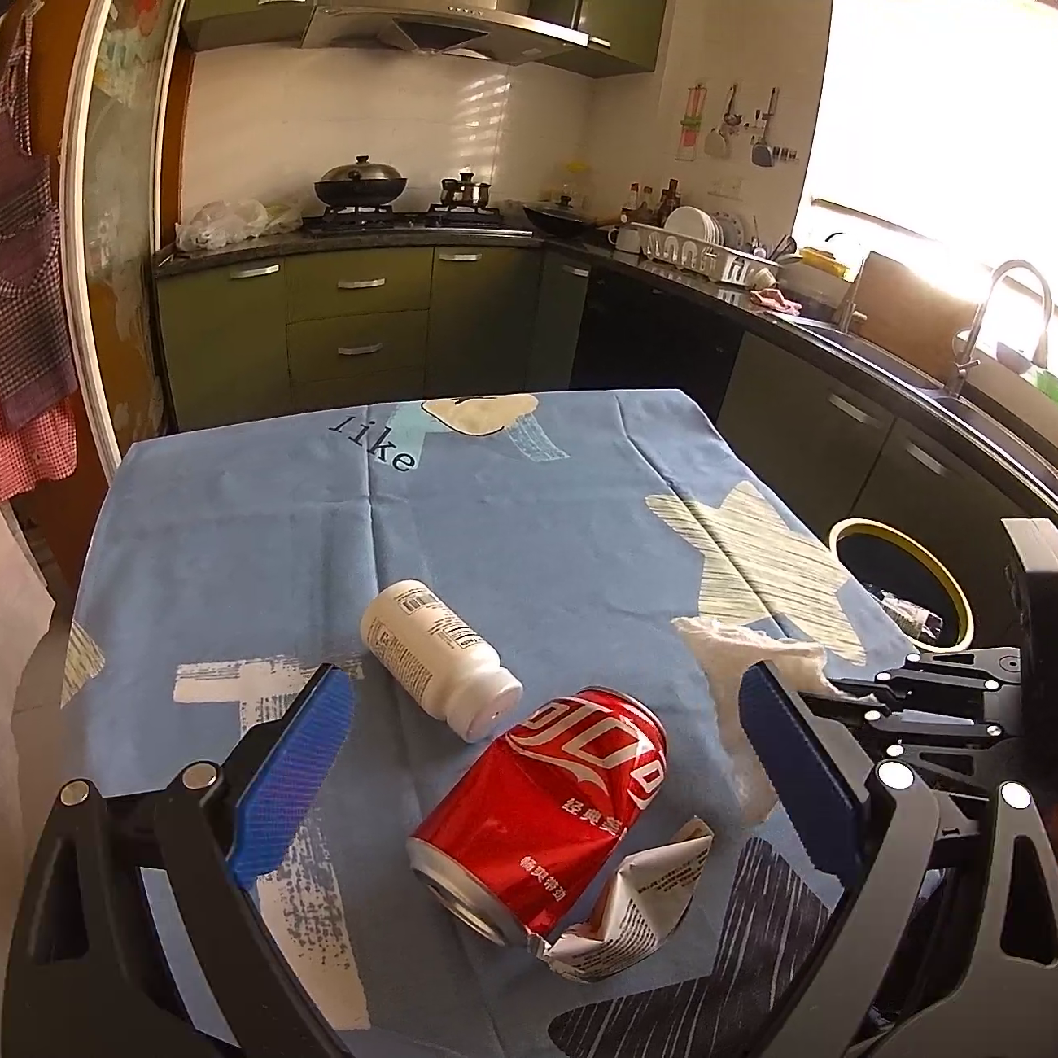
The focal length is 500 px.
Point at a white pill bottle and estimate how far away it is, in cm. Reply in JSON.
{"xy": [439, 652], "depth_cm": 22.5}
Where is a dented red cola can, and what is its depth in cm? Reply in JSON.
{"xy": [545, 815], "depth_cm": 15.8}
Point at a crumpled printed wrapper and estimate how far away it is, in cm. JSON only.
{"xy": [635, 904], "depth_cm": 14.5}
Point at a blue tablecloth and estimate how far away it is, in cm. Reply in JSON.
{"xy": [545, 505], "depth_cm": 40.4}
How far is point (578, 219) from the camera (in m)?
1.563
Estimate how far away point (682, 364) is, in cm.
116.9
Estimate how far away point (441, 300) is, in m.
1.476
